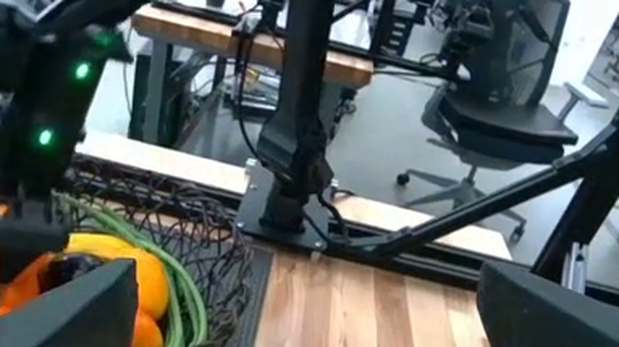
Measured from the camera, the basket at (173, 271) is 536 millimeters away.
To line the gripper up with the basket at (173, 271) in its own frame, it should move 114 millimeters to the left and 202 millimeters down.
